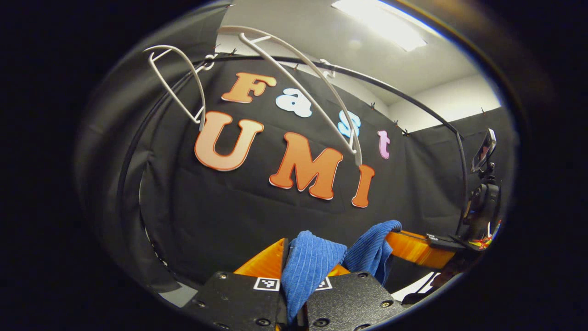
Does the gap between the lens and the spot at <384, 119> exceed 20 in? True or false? true
